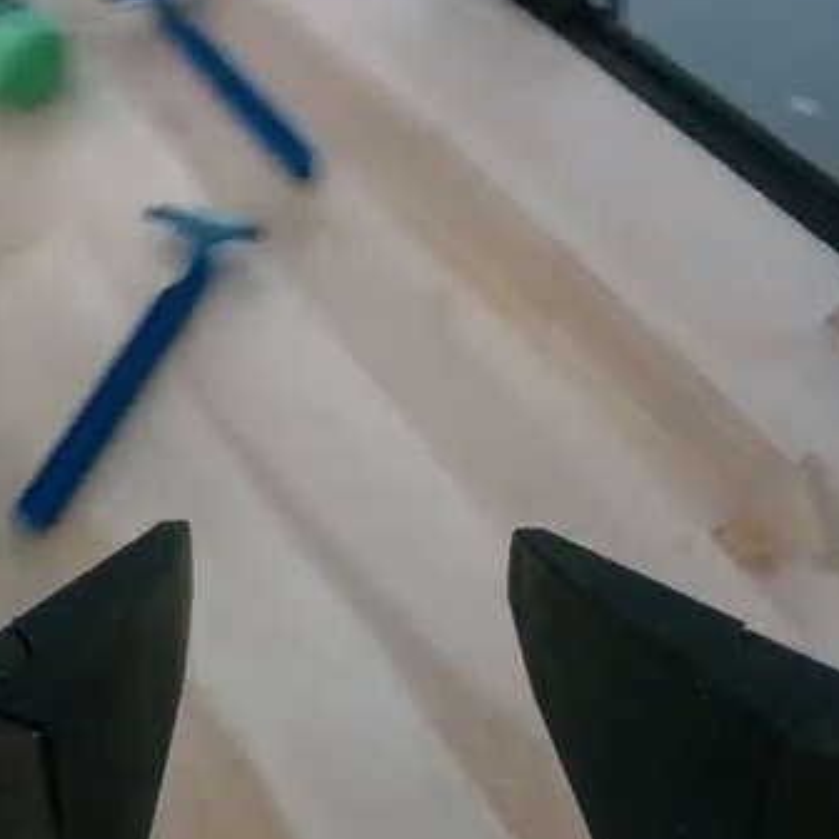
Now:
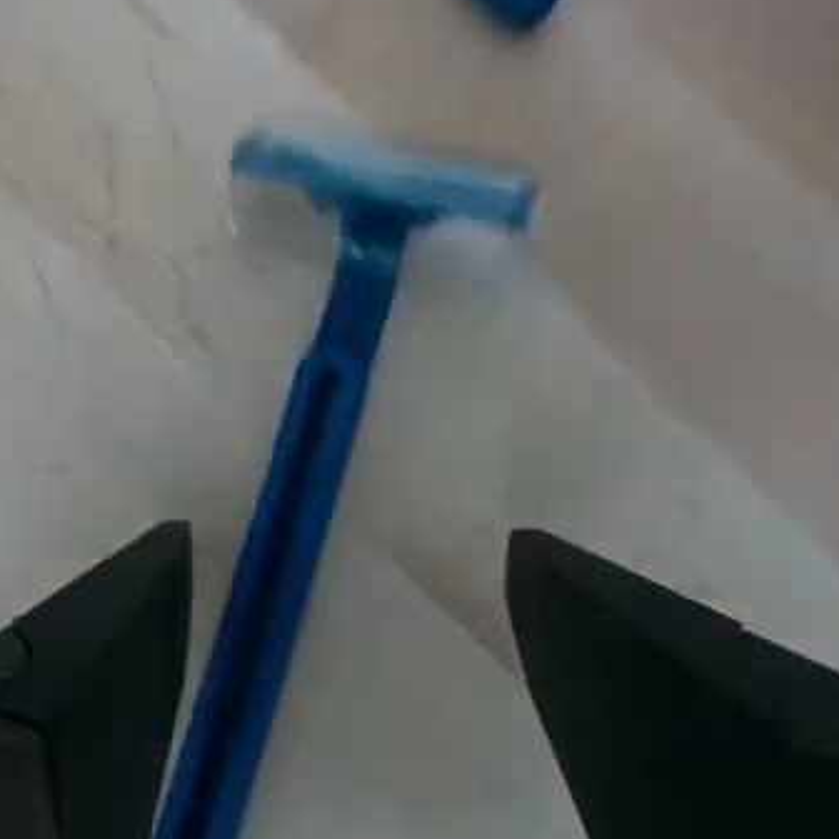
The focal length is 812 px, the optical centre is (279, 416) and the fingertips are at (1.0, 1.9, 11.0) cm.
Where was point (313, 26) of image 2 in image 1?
[196, 160]
